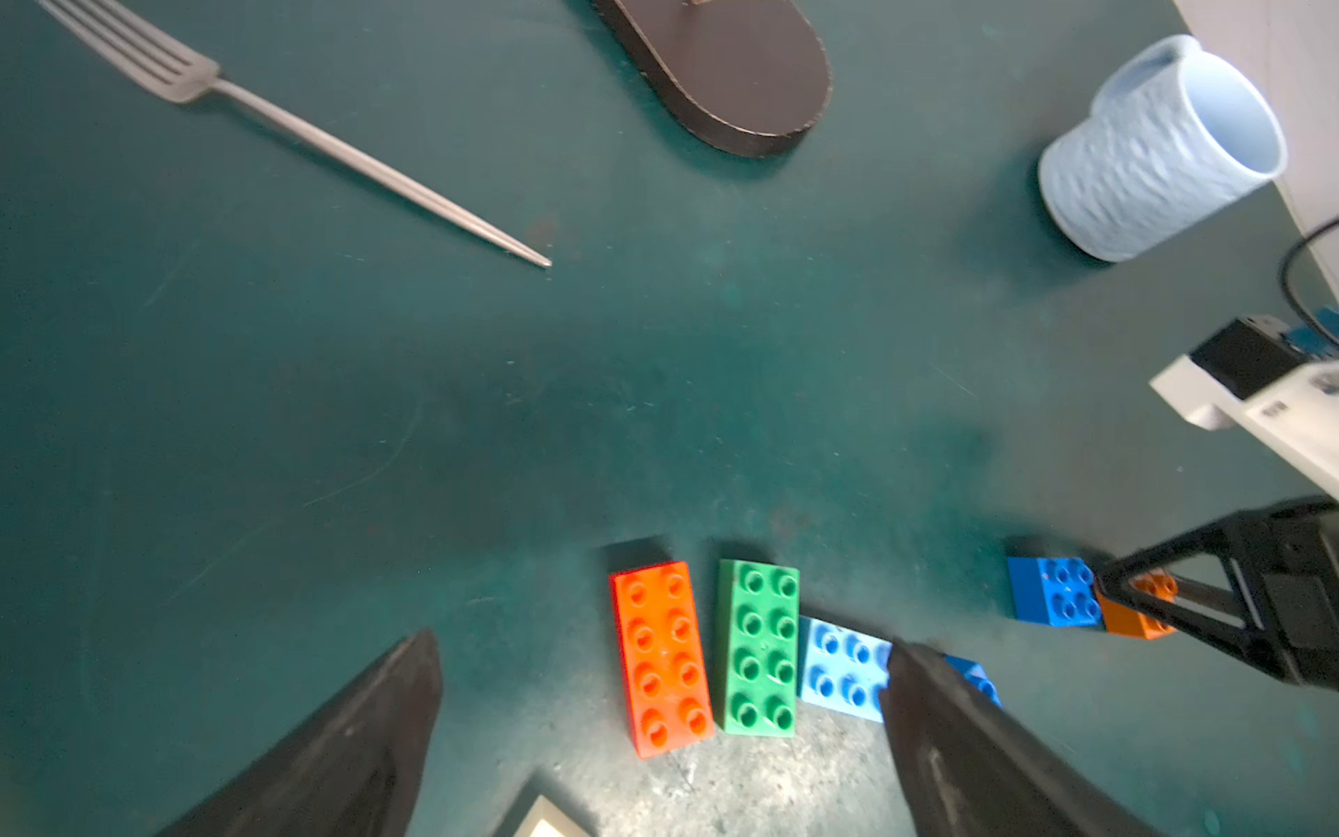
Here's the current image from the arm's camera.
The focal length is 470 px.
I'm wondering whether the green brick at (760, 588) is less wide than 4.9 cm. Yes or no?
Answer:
yes
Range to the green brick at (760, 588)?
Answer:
approximately 20.2 cm
